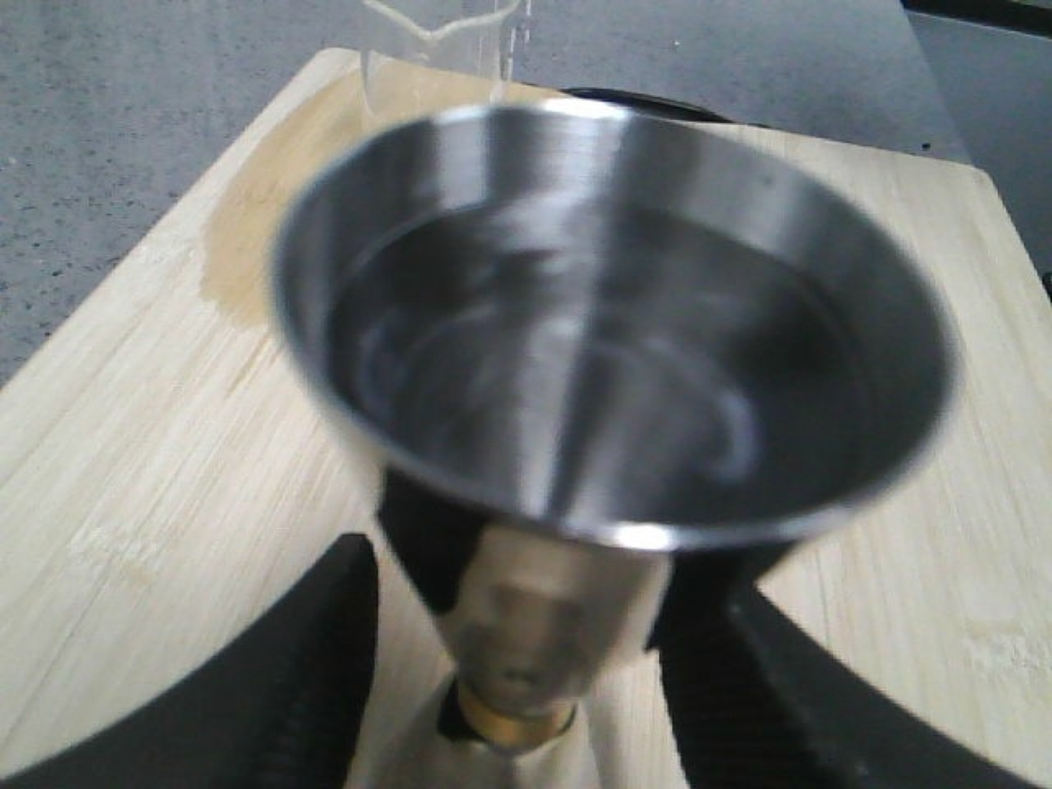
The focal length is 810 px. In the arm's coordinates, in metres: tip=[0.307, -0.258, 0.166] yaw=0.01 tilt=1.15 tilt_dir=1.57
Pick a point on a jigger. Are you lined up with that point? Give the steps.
Jigger: at (630, 357)
Where the gripper would land, going straight down: (508, 721)
Error right in the picture ≈ 0.013 m
Error up in the picture ≈ 0.020 m
Picture right, in the arm's axes = (cos(yaw), sin(yaw)) = (cos(0.01), sin(0.01)) = (1.000, 0.010)
Picture up, in the arm's axes = (-sin(yaw), cos(yaw)) = (-0.010, 1.000)
Move = error right · picture right + error up · picture up = 0.013 · (1.000, 0.010) + 0.020 · (-0.010, 1.000) = (0.013, 0.020) m
Goal = tip + move = (0.307, -0.258) + (0.013, 0.020) = (0.320, -0.238) m
Distance to move = √(0.013² + 0.020²) = 0.024 m
Lined up (within 0.02 m)? 0.024 ≥ 0.02, so no
